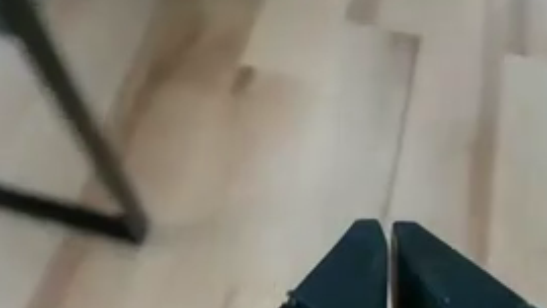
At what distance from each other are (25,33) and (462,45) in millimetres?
242

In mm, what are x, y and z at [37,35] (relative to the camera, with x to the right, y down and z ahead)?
(-56, -29, 162)

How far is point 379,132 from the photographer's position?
0.307 m

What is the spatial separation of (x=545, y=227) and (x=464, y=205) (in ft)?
0.120

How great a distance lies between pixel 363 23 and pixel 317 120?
0.071m

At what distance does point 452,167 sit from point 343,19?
0.106m

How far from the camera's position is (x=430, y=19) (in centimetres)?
35.0

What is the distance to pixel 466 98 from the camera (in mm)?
319

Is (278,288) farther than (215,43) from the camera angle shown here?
No

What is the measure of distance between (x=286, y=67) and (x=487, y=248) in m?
0.131

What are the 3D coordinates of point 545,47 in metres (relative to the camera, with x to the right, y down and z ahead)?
(0.145, -0.057, 0.337)

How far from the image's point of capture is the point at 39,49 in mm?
166

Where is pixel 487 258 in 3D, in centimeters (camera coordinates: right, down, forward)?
(9.1, 4.4, 27.2)

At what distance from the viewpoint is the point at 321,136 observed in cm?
30.6

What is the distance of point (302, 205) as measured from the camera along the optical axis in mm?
285

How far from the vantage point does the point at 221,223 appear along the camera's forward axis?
0.917ft

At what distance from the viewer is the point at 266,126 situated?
31.1 cm

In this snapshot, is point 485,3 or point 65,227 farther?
point 485,3

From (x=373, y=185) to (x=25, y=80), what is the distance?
173 millimetres

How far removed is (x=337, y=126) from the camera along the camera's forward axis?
31.0 cm
